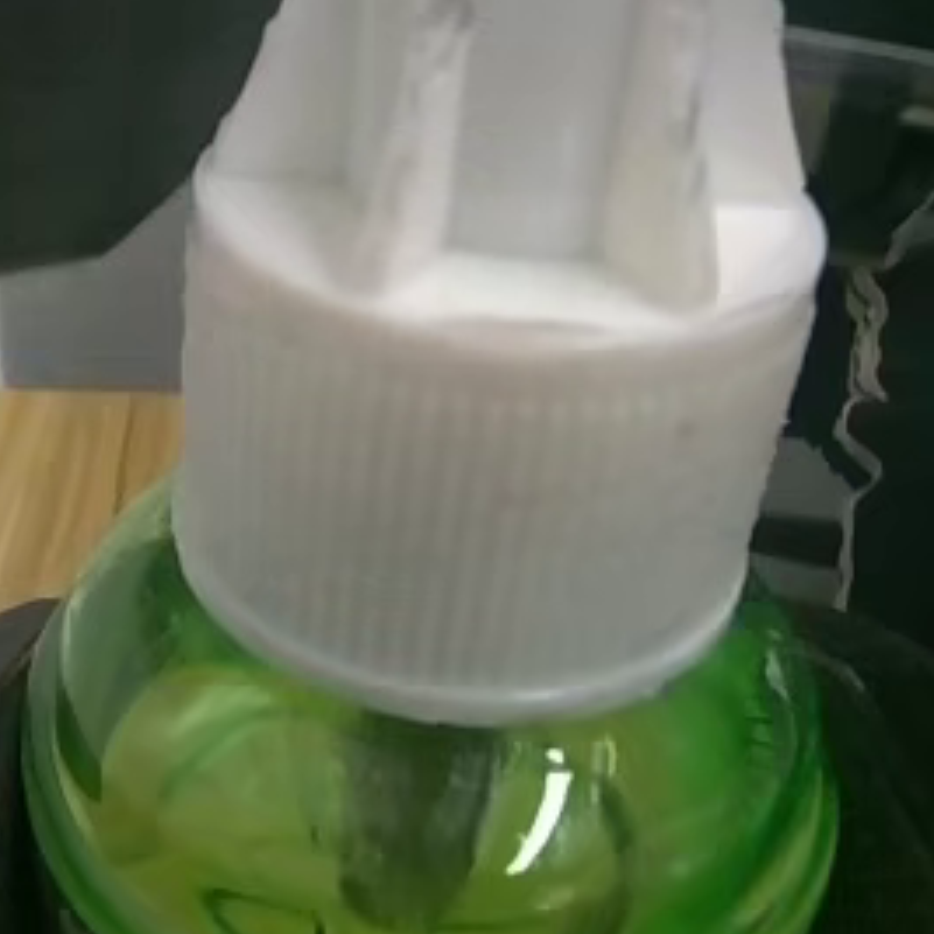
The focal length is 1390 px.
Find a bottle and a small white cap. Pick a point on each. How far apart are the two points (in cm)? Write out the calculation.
Bottle: at (435, 806), depth ≈ 5.9 cm
Small white cap: at (505, 253), depth ≈ 5.4 cm
Offset across the image ≈ 2.3 cm
Depth offset = 5.9 - 5.4 = 0.5 cm
Straight-line distance = √(offset across the image² + depth offset²) = √(2.3² + 0.5²) = 2.4 cm
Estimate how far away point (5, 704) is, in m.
0.073
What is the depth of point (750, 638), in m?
0.065
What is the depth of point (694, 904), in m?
0.061
